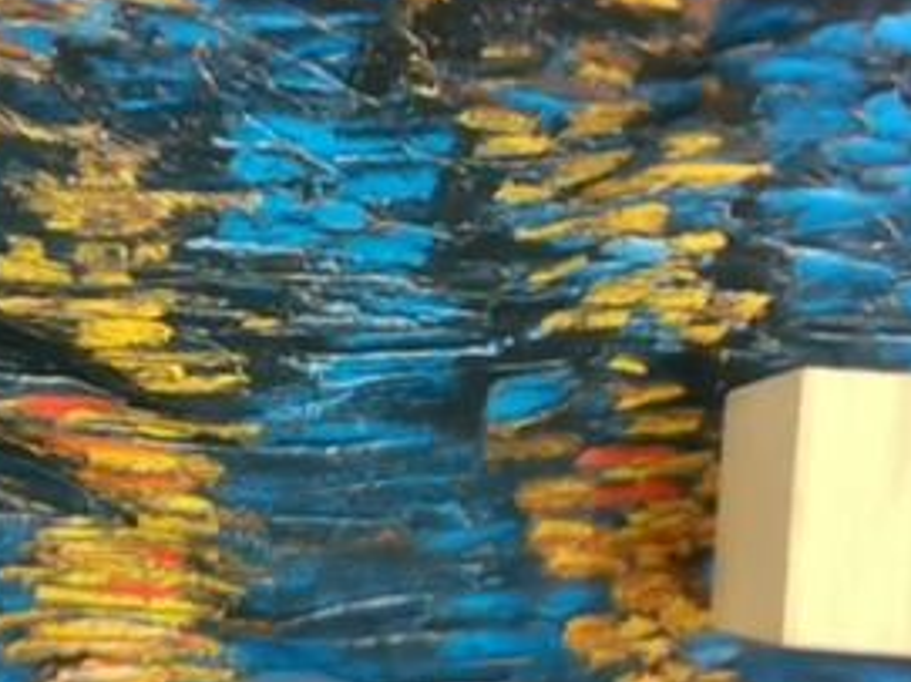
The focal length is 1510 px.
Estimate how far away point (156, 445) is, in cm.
38.9
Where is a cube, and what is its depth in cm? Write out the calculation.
Location: (895, 472)
Edges: (882, 653), (902, 375)
Size in the image = sqrt((902 - 882)^2 + (653 - 375)^2) = 279 px
True size: about 6.1 cm
Depth = focal length * true size / size in the image = 1510 * 6.1 / 279 = 33.0 cm
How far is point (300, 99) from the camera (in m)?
0.390
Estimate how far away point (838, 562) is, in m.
0.333
